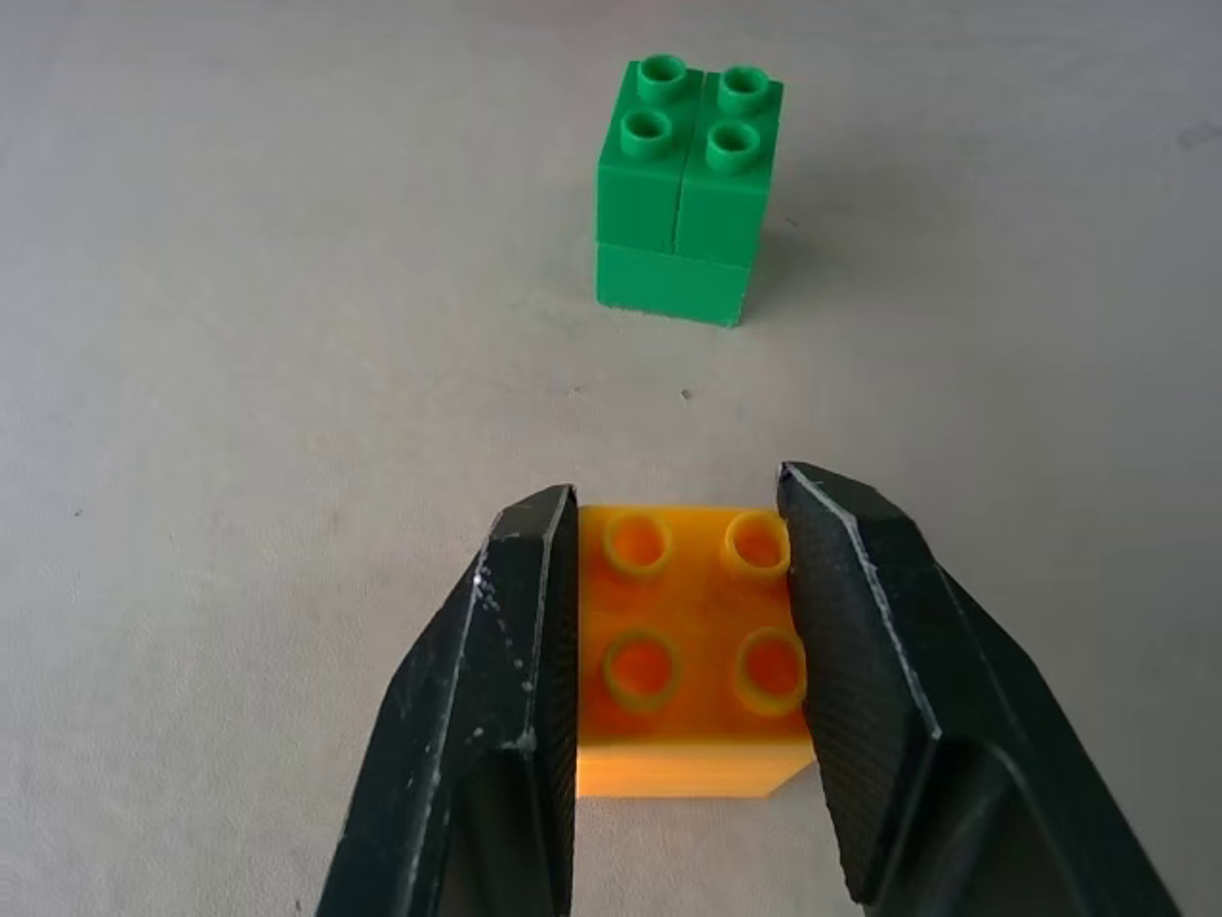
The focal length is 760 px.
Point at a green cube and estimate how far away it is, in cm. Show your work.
Location: (652, 128)
Opposite edges: (628, 245), (662, 55)
Apparent span = √((662 - 628)² + (245 - 55)²) = 193 px
True span ≈ 3.6 cm
Depth = focal length × true span / apparent span = 760 × 3.6 / 193 = 14.2 cm
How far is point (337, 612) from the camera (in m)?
0.124
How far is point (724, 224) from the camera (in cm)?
13.7
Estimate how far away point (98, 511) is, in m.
0.131
